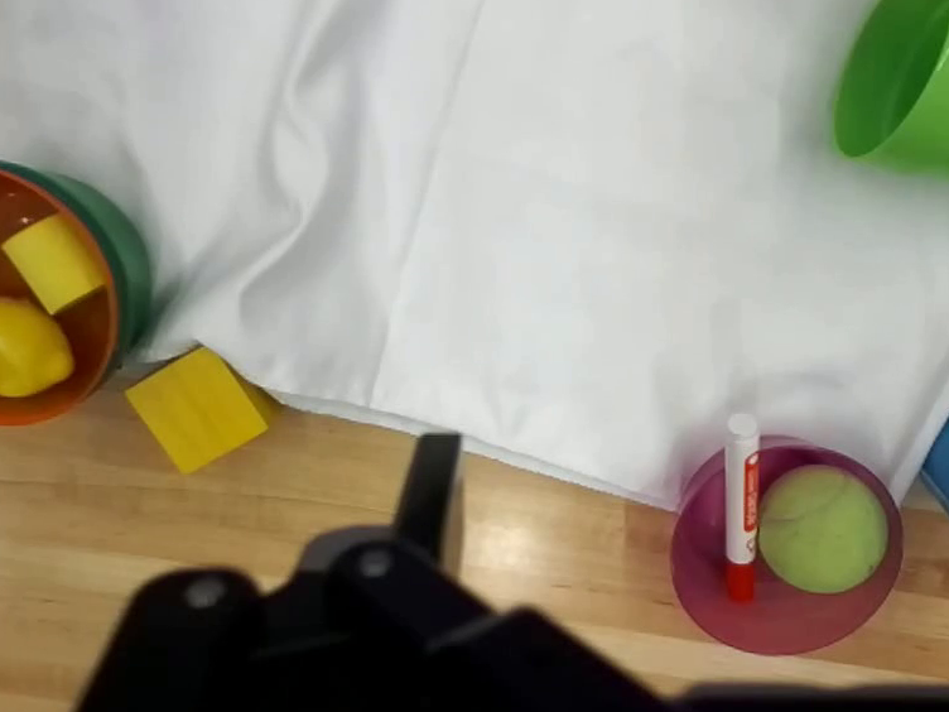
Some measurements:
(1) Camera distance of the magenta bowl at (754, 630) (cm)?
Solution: 49.7cm
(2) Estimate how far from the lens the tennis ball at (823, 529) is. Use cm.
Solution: 46.1cm
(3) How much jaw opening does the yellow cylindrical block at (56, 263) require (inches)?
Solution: 1.3in
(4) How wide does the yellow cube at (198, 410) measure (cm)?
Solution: 5.4cm
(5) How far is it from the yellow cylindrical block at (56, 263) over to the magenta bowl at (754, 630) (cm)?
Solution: 38.9cm
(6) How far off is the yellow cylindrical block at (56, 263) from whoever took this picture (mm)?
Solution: 415mm
